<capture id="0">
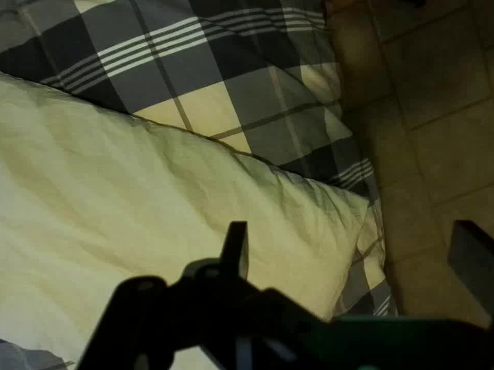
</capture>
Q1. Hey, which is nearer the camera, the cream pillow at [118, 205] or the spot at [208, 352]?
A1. spot at [208, 352]

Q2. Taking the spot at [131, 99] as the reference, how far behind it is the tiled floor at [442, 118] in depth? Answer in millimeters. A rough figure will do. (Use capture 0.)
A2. 676

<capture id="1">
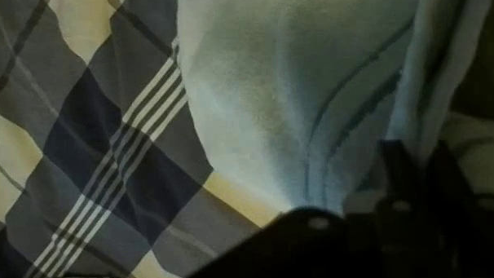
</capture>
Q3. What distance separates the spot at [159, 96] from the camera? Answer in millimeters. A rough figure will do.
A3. 510

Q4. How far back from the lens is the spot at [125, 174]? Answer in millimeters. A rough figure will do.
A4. 575

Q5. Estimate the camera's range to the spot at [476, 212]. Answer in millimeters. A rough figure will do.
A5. 122

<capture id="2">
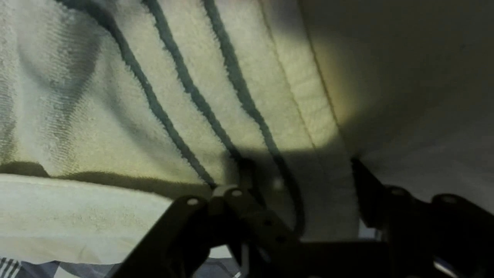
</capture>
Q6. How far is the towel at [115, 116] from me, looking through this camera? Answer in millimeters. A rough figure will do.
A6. 156

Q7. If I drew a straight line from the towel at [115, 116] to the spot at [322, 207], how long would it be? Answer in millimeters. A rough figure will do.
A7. 127

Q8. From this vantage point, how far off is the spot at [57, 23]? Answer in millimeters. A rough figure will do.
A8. 123

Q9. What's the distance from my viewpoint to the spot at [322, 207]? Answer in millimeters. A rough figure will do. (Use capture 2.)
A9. 163

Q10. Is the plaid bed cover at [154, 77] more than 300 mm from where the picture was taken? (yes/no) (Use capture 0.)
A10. Yes.

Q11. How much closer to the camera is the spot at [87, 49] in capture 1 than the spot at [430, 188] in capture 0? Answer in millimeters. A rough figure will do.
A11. 813

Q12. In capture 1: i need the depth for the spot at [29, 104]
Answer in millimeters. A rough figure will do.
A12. 610

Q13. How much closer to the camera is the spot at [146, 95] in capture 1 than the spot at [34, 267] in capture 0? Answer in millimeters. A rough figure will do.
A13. 83

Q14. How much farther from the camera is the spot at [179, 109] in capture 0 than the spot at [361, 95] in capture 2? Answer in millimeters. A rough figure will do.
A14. 461

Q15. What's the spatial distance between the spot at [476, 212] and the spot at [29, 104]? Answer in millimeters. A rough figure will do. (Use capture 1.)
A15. 555

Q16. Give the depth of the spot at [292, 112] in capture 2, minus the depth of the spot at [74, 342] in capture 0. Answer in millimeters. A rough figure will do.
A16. -502

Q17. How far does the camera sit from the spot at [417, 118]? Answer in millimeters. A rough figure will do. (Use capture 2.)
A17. 144

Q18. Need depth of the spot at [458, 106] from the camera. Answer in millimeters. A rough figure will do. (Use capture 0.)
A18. 1259

